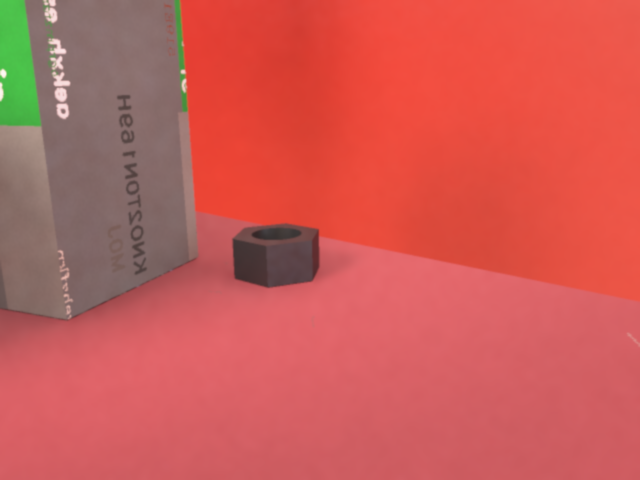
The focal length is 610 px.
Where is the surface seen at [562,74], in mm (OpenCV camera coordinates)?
(165, -112, 415)

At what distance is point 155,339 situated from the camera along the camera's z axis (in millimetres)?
153

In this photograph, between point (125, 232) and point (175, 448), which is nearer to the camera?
point (175, 448)

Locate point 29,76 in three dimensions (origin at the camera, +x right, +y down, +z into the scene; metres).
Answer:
(-0.071, -0.040, 0.149)

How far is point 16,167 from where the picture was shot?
6.22 inches

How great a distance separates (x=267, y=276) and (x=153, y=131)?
0.058m

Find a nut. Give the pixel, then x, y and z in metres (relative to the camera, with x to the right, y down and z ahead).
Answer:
[276,255], at (-0.013, 0.005, 0.187)

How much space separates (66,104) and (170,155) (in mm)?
46

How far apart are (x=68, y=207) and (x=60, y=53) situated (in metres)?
0.039

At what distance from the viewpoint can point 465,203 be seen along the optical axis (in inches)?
19.02

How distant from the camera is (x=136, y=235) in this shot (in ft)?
0.617

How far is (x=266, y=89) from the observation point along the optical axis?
601 mm

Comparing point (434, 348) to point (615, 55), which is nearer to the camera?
point (434, 348)

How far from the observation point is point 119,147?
178 millimetres

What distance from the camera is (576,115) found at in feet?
1.358

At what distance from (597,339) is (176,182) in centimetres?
13.6

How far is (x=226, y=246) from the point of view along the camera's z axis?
0.775ft

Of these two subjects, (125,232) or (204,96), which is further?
(204,96)
